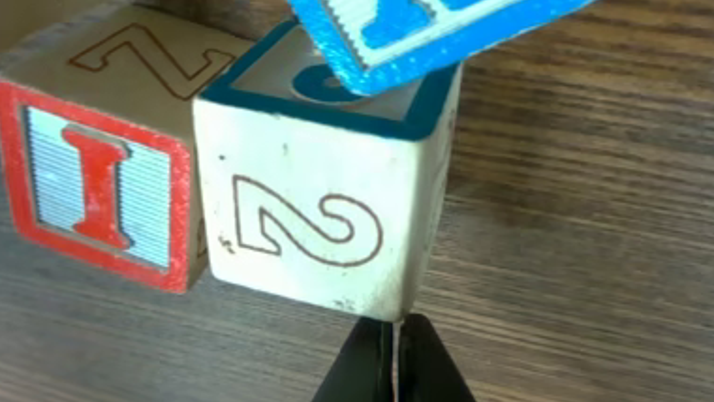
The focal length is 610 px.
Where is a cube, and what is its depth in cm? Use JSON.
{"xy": [93, 100], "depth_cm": 7.9}
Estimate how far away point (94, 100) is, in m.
0.080
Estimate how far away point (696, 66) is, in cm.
8.6
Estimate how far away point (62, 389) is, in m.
0.175
